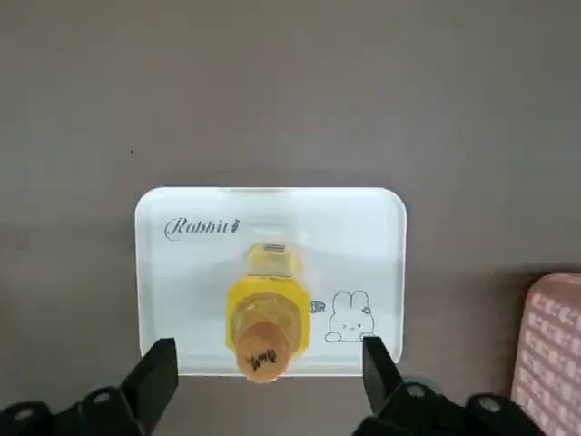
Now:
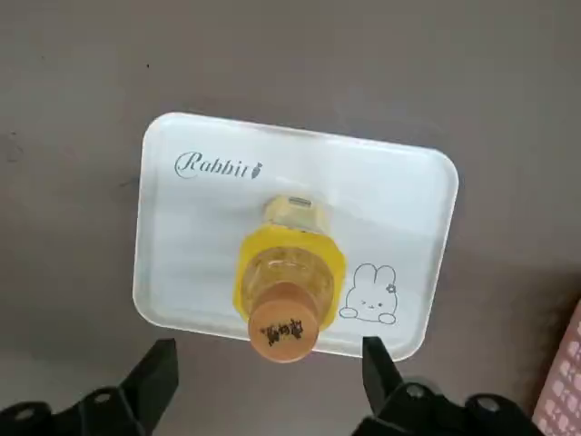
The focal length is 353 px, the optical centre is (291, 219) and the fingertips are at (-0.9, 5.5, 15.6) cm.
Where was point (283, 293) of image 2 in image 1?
[261, 330]
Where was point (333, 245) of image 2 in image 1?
[297, 287]
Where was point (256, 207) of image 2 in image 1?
[239, 255]
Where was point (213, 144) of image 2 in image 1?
[195, 209]
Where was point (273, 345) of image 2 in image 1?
[256, 370]
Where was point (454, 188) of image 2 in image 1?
[403, 218]
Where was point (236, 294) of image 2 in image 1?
[227, 333]
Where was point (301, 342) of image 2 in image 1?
[277, 366]
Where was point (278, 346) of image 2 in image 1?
[260, 370]
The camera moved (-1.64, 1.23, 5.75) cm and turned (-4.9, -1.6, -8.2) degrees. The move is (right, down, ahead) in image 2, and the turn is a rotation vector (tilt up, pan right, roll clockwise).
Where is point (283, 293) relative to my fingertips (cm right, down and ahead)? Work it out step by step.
In image 1: (261, 330)
Lens distortion: small
With the camera's turn undone = (261, 330) rotated by (4.9, 1.6, 8.2) degrees = (258, 293)
Disparity in x = 258 - 283 = -25 px
Pixels from centre = 258 - 291 = -33 px
Depth = (focal length * move right - pixels from centre * move ahead) / disparity = (353 * (-1.64) - (-33) * 5.75) / (-25) = (-578.92 - (-189.75)) / (-25) = -389.17 / (-25) = 15.6 cm
Right of the camera = (x - centre x) * depth / focal length = (283 - 291) * 15.6 / 353 = -0.4 cm
Down from the camera = (y - centre y) * depth / focal length = (293 - 219) * 15.6 / 353 = 3.3 cm
Offset = (right, down, depth) - fingertips = (-0.4, 3.3, 15.6) - (-0.9, 5.5, 15.6) = (0.5, -2.2, 0.0) cm
Between the fingers? no
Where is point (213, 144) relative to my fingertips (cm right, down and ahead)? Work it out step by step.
In image 1: (195, 209)
Lens distortion: small
With the camera's turn undone = (195, 209) rotated by (4.9, 1.6, 8.2) degrees = (209, 166)
Disparity in y = 166 - 144 = 22 px
Pixels from centre = 166 - 219 = -53 px
Depth = (focal length * move down - pixels from centre * move ahead) / disparity = (353 * 1.23 - (-53) * 5.75) / 22 = (434.19 - (-304.75)) / 22 = 738.94 / 22 = 33.6 cm
Right of the camera = (x - centre x) * depth / focal length = (213 - 291) * 33.6 / 353 = -7.4 cm
Down from the camera = (y - centre y) * depth / focal length = (144 - 219) * 33.6 / 353 = -7.1 cm
Offset = (right, down, depth) - fingertips = (-7.4, -7.1, 33.6) - (-0.9, 5.5, 15.6) = (-6.5, -12.6, 18.0) cm
Between the fingers? no
